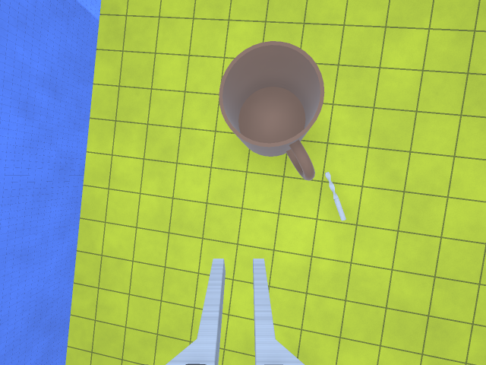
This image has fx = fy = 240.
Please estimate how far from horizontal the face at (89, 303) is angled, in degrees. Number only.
0
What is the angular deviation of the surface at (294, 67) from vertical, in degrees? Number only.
0
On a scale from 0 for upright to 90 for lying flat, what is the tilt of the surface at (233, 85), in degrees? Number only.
0
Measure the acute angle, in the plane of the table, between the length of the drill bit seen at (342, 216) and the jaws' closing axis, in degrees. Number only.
71
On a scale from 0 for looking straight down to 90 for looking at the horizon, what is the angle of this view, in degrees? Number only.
8
